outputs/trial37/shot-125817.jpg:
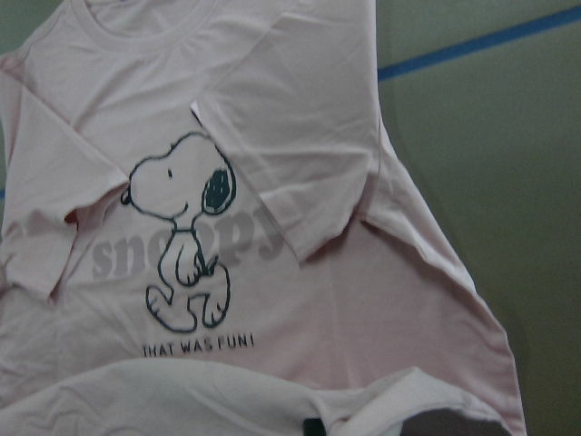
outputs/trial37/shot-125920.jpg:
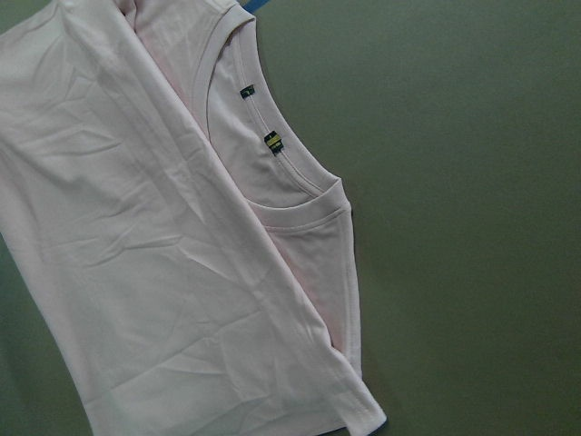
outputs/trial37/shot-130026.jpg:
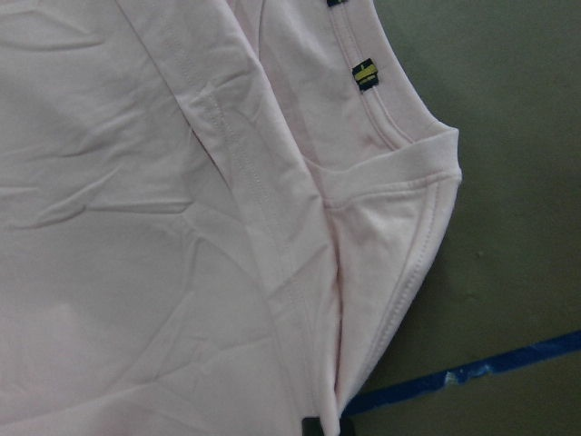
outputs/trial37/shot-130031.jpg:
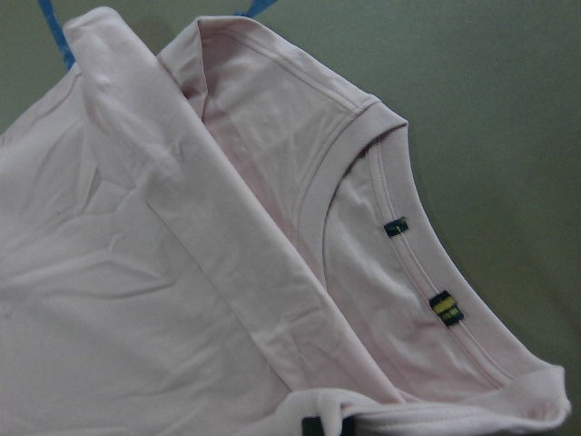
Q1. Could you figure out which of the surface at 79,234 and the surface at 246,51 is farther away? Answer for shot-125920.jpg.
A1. the surface at 79,234

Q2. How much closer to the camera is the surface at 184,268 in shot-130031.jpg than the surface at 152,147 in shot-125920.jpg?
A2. 0.119 meters

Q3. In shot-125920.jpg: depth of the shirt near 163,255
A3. 0.393 meters

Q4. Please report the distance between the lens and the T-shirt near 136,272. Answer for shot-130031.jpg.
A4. 0.280 meters

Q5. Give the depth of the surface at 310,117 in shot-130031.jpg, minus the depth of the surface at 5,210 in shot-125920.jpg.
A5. -0.231 meters

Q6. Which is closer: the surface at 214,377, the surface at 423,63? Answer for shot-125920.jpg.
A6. the surface at 423,63

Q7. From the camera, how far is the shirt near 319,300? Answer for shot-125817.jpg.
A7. 0.326 meters

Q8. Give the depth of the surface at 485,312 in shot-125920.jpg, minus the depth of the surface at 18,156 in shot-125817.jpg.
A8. -0.168 meters

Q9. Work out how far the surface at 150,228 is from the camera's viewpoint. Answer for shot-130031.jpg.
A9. 0.279 meters

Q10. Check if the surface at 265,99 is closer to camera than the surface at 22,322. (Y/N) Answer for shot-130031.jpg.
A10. Y

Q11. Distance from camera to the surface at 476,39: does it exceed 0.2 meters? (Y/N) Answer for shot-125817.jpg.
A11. Y

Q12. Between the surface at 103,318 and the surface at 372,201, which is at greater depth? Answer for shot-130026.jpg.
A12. the surface at 103,318

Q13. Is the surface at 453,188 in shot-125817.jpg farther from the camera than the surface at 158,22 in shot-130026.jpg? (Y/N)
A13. Y

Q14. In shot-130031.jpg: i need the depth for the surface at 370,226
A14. 0.245 meters

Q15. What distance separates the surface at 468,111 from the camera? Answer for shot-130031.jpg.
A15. 0.234 meters

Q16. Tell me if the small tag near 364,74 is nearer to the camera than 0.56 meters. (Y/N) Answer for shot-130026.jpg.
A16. Y

